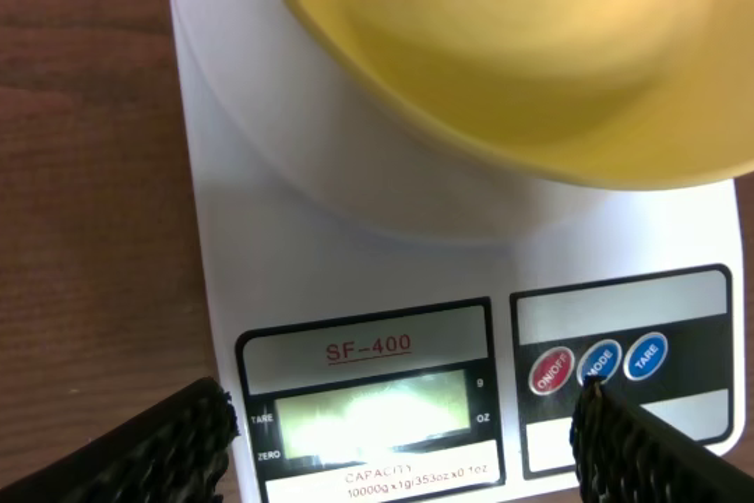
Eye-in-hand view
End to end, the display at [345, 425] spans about 51 mm.
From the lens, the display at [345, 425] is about 122 mm away.
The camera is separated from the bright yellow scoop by 106 mm.
